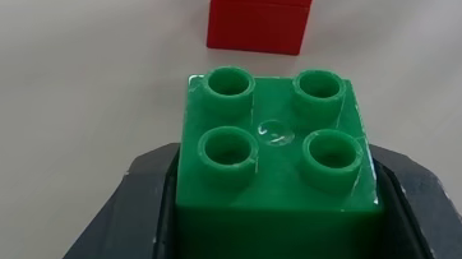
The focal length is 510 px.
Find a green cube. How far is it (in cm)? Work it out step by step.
Location: (278, 200)
Edge pixels: (176, 195), (378, 198)
Size in pixels = sqrt((378 - 176)^2 + (198 - 195)^2) = 202 px
Actual size ≈ 3.0 cm
Depth = focal length * actual size / size in pixels = 510 * 3.0 / 202 = 7.6 cm
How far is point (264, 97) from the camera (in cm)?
9.2
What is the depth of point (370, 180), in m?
0.079
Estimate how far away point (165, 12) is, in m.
0.183
